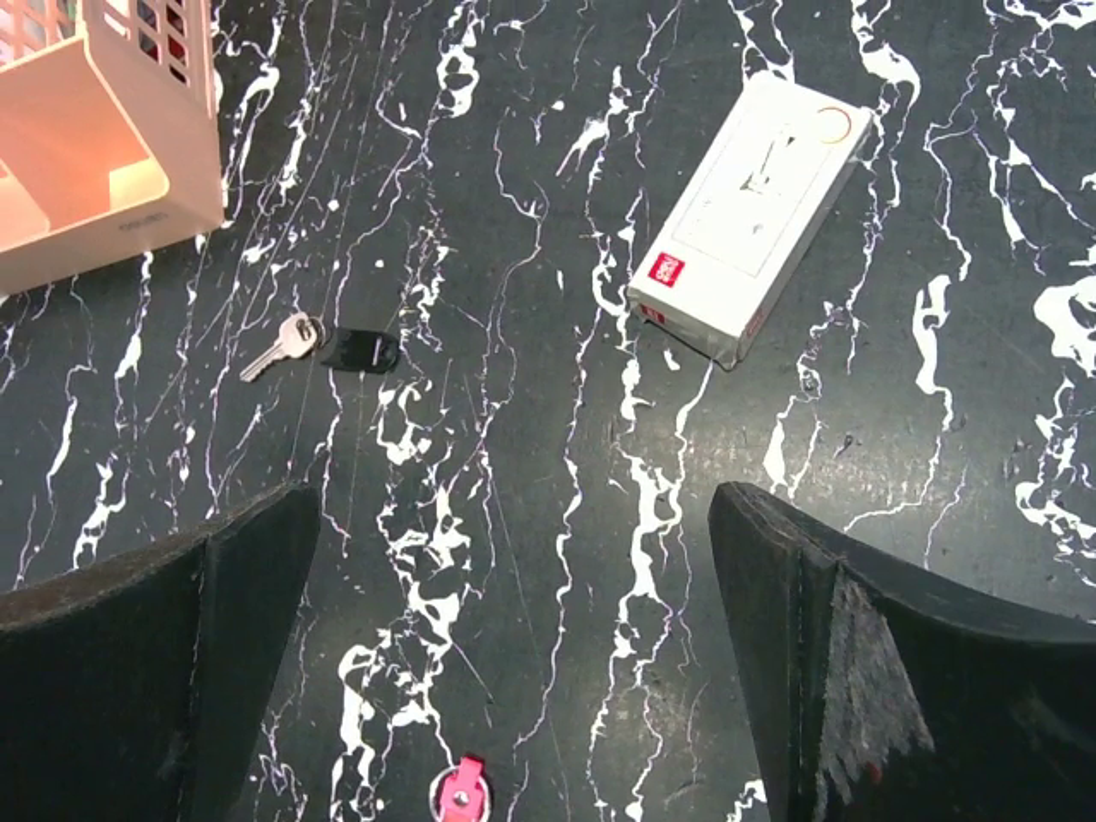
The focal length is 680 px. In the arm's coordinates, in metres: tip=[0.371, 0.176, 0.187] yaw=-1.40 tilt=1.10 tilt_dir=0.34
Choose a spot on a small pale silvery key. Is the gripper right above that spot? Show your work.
Small pale silvery key: at (298, 338)
Where the gripper would land: (634, 520)
Gap right in the picture ≈ -0.181 m
Gap up in the picture ≈ 0.100 m
Picture right, in the arm's axes = (cos(yaw), sin(yaw)) = (cos(-1.40), sin(-1.40)) = (0.170, -0.985)
Picture up, in the arm's axes = (-sin(yaw), cos(yaw)) = (0.985, 0.170)
Move = gap right × picture right + gap up × picture up = -0.181 × (0.170, -0.985) + 0.100 × (0.985, 0.170) = (0.068, 0.195) m
Goal = tip + move = (0.371, 0.176) + (0.068, 0.195) = (0.439, 0.371) m
Length of the move = √(0.068² + 0.195²) = 0.207 m
Lined up (within 0.02 m)? 0.207 ≥ 0.02, so no
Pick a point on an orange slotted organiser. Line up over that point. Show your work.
Orange slotted organiser: at (146, 84)
Where the gripper would land: (634, 520)
Gap right in the picture ≈ -0.244 m
Gap up in the picture ≈ 0.230 m
Picture right, in the arm's axes = (cos(yaw), sin(yaw)) = (cos(-1.40), sin(-1.40)) = (0.170, -0.985)
Picture up, in the arm's axes = (-sin(yaw), cos(yaw)) = (0.985, 0.170)
Move = gap right × picture right + gap up × picture up = -0.244 × (0.170, -0.985) + 0.230 × (0.985, 0.170) = (0.185, 0.279) m
Goal = tip + move = (0.371, 0.176) + (0.185, 0.279) = (0.556, 0.455) m
Length of the move = √(0.185² + 0.279²) = 0.335 m
Lined up before the move (within 0.02 m)? 0.335 ≥ 0.02, so no
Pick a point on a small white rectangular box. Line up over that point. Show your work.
Small white rectangular box: at (740, 230)
Where the gripper would land: (634, 520)
Gap right in the picture ≈ 0.054 m
Gap up in the picture ≈ 0.118 m
Picture right, in the arm's axes = (cos(yaw), sin(yaw)) = (cos(-1.40), sin(-1.40)) = (0.170, -0.985)
Picture up, in the arm's axes = (-sin(yaw), cos(yaw)) = (0.985, 0.170)
Move = gap right × picture right + gap up × picture up = 0.054 × (0.170, -0.985) + 0.118 × (0.985, 0.170) = (0.125, -0.033) m
Goal = tip + move = (0.371, 0.176) + (0.125, -0.033) = (0.496, 0.143) m
Length of the move = √(0.125² + (-0.033)²) = 0.129 m
Lined up before the move (within 0.02 m)? 0.129 ≥ 0.02, so no
